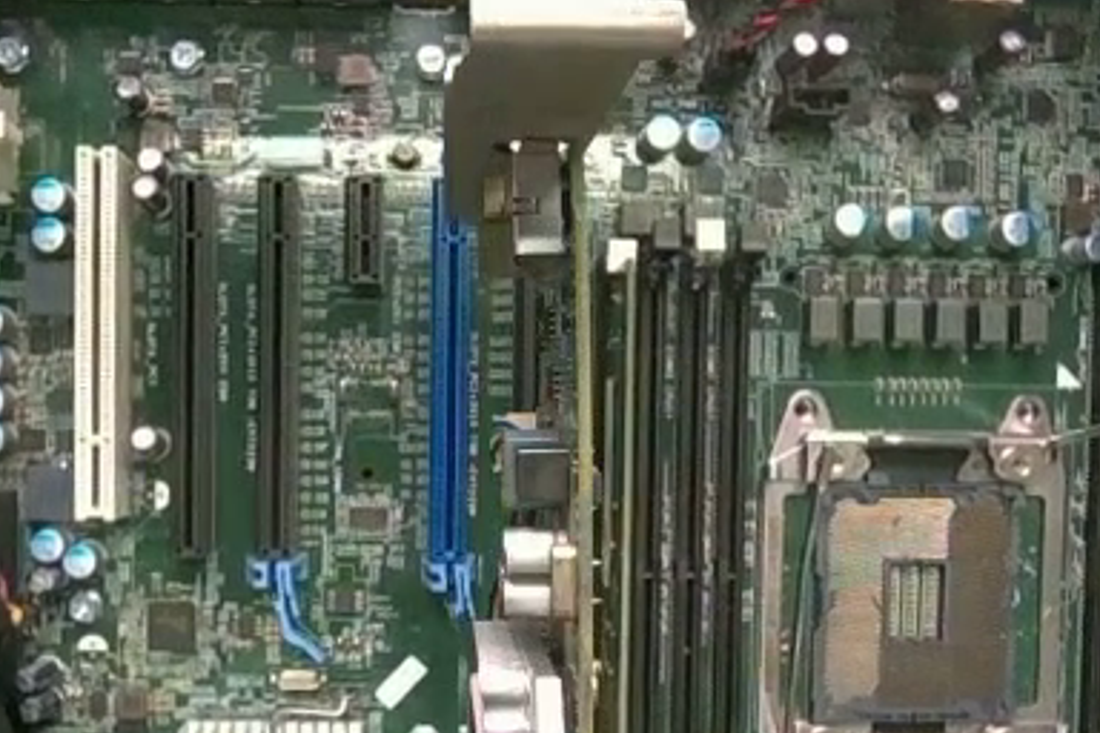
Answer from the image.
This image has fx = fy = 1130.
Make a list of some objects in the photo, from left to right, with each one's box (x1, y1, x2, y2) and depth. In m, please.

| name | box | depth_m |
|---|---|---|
| white pci slot | [72, 146, 135, 521] | 0.255 |
| black memory slot | [175, 178, 218, 555] | 0.263 |
| black memory slot | [255, 178, 301, 555] | 0.264 |
| black memory slot | [344, 175, 387, 292] | 0.265 |
| blue pcie slot | [424, 180, 476, 616] | 0.266 |
| metal cpu socket | [814, 487, 1031, 722] | 0.279 |

